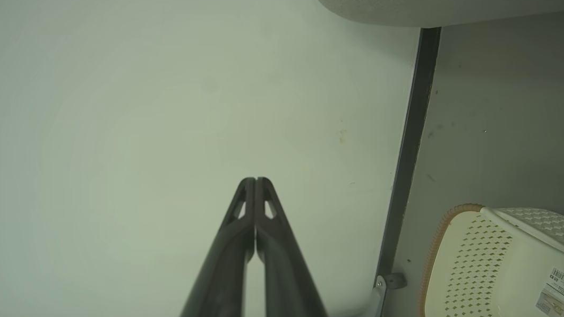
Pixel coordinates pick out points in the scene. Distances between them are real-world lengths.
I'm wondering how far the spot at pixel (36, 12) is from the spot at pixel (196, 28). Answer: 28.4 cm or so.
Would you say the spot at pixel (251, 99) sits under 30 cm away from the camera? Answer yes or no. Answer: no
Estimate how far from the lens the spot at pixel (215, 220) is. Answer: About 64.6 cm.
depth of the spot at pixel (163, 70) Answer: Roughly 51.5 cm.
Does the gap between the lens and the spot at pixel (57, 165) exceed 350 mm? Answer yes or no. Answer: yes
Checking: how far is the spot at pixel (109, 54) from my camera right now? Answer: Around 48.3 cm.
